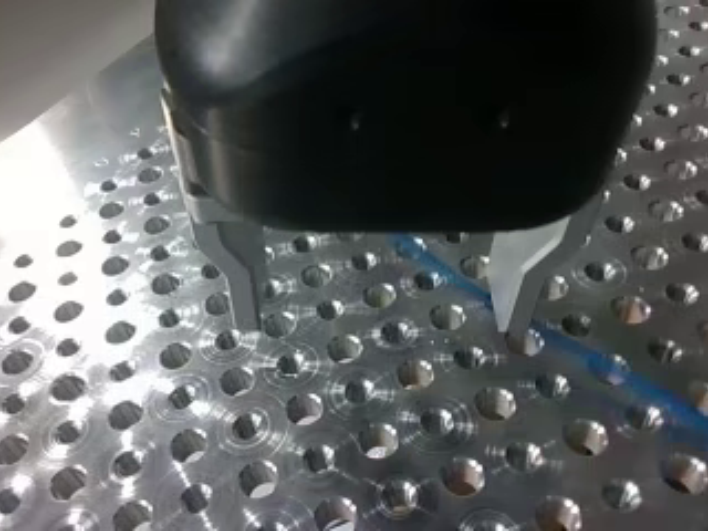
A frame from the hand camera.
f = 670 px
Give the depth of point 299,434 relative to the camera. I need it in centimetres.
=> 15.6
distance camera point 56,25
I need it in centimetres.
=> 204.1
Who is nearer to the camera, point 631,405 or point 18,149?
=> point 631,405
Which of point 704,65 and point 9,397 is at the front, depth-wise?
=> point 9,397
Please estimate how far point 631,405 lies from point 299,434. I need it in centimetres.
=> 7.5
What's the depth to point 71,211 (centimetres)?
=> 22.7
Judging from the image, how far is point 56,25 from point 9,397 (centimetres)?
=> 217.4
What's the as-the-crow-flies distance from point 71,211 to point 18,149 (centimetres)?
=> 5.3
